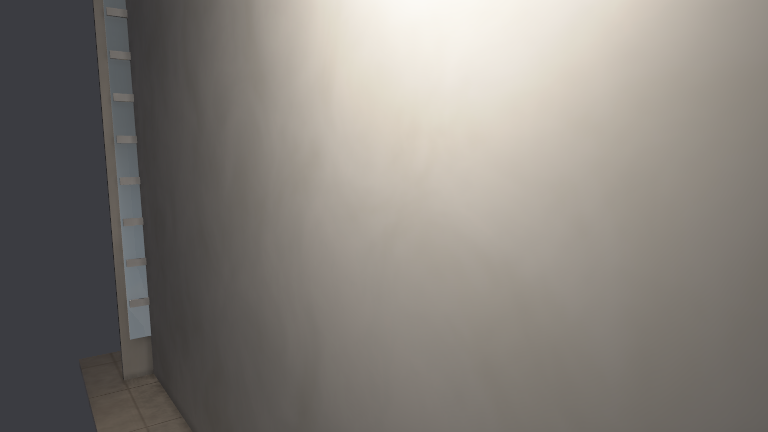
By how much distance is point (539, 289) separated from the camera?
25.62 inches

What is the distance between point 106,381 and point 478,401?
307.6 centimetres

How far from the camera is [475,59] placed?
28.08 inches

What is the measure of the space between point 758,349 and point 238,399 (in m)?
1.639

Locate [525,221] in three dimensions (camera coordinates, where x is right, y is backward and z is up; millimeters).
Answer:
(186, -661, -7)

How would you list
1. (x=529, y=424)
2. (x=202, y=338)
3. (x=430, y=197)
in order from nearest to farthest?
(x=529, y=424) → (x=430, y=197) → (x=202, y=338)

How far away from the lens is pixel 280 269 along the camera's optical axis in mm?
1358

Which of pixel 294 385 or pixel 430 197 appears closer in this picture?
pixel 430 197

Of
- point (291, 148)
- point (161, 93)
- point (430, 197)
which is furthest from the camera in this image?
point (161, 93)

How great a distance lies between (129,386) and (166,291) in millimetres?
794

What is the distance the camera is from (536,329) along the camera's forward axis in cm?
66.0

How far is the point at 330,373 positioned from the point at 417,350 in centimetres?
35.9

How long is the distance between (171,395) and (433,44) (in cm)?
265.7

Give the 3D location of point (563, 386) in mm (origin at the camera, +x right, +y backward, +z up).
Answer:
(225, -631, -214)

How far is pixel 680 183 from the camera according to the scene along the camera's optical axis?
499mm

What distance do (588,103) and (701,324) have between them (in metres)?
0.260

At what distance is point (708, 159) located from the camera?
0.476 meters

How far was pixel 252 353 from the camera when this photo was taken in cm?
159.9

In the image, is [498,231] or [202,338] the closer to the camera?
[498,231]

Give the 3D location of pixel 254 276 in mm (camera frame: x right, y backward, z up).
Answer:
(-394, -1531, -184)

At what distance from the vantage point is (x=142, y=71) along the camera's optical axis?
2.761 metres

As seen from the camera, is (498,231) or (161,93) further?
(161,93)

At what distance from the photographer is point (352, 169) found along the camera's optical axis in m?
1.012
